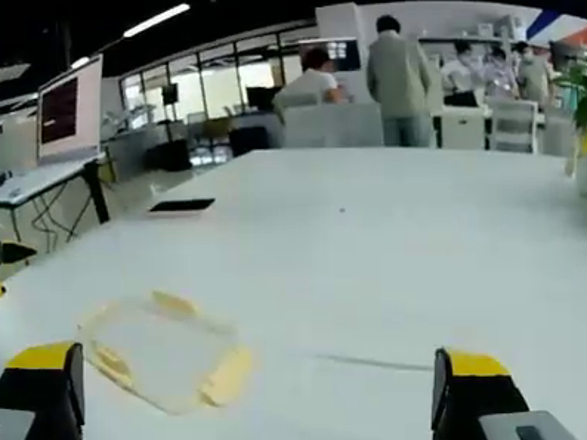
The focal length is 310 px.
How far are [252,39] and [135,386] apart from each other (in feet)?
19.718

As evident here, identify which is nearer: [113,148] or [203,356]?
[203,356]

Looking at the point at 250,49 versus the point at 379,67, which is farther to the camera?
the point at 250,49

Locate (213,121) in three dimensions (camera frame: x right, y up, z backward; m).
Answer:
(-1.291, 1.630, -4.882)

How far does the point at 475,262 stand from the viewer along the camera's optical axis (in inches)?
13.74

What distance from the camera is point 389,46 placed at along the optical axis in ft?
7.448

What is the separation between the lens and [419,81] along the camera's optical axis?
231.1cm

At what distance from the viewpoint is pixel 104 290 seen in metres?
0.364

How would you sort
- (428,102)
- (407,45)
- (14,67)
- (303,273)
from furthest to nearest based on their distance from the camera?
(14,67)
(428,102)
(407,45)
(303,273)

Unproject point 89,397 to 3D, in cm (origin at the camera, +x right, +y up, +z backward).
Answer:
(-17.1, -15.9, -19.8)

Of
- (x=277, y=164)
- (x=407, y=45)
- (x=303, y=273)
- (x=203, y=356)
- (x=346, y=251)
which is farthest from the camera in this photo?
(x=407, y=45)

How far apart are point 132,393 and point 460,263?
1.253 feet

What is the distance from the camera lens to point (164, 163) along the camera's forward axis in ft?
15.909

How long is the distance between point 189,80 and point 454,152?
5444 mm

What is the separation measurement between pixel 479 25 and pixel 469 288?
6.276 meters

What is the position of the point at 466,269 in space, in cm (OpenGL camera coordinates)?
(21.3, -6.0, -33.8)

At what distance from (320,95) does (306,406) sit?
8.058ft

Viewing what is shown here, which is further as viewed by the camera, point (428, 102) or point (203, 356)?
point (428, 102)

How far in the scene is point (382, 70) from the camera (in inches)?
93.24

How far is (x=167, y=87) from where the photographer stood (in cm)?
483.7

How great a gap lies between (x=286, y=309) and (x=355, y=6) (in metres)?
6.341

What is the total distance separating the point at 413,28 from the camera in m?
4.722

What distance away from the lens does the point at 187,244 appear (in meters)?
0.481
